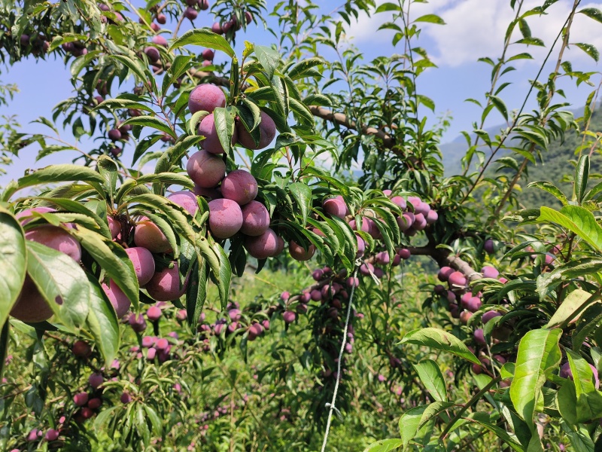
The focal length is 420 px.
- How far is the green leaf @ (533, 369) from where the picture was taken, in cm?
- 40.1 cm
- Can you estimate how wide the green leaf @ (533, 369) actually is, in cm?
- 3.3 cm
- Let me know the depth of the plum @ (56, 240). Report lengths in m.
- 0.344 m
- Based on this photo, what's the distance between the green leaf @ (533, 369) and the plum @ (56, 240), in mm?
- 442 mm
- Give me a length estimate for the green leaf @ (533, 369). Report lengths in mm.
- 87 mm
